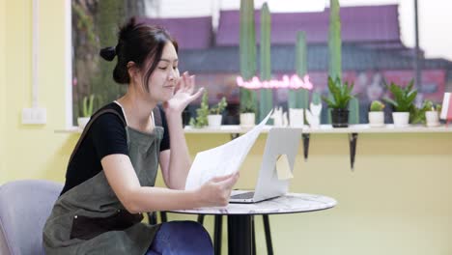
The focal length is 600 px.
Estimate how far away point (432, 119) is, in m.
2.973
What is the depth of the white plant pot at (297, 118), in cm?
312.9
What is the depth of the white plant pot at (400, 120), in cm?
303.1
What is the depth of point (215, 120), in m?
3.188
